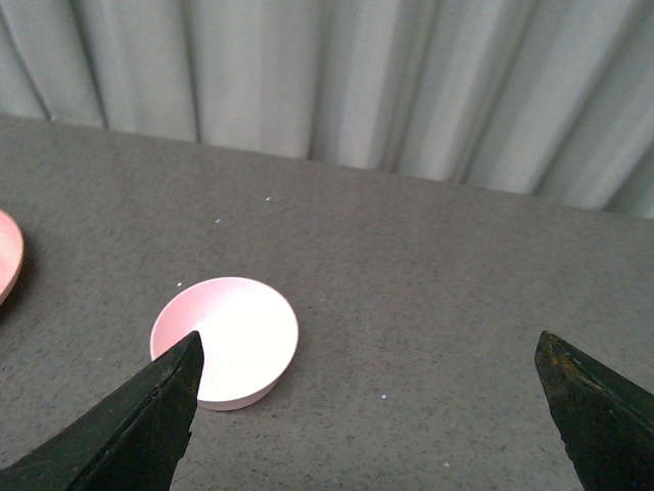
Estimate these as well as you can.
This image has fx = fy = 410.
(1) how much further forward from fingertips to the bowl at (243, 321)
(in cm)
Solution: About 23.9 cm, forward only.
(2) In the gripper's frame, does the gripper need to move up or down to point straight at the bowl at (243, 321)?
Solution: It's down.
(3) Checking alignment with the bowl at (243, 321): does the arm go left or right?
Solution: Should be left.
